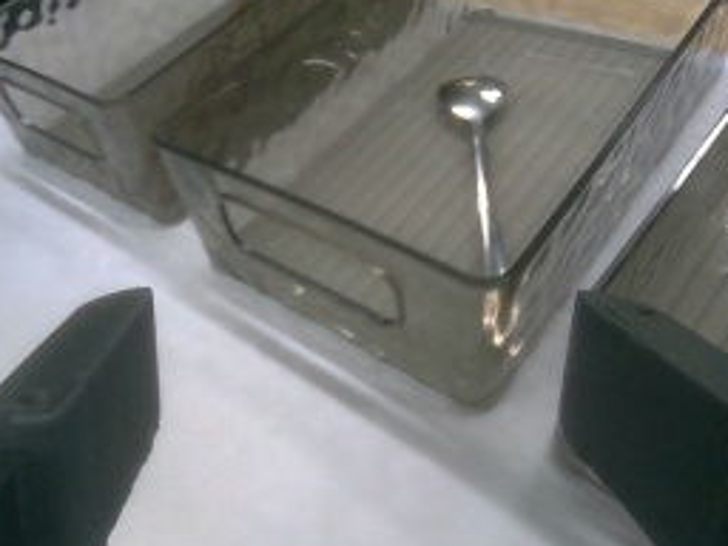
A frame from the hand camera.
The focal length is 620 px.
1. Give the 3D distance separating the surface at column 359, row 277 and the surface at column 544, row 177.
114 mm
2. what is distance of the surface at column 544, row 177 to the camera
308 mm
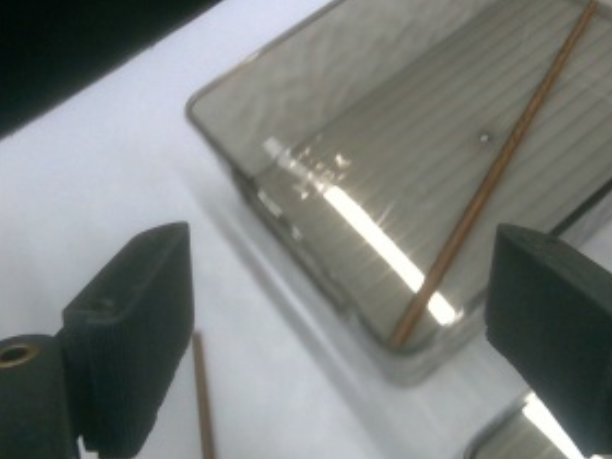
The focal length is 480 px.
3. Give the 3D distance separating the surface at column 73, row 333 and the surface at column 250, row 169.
223 mm
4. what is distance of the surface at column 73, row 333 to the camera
63 mm
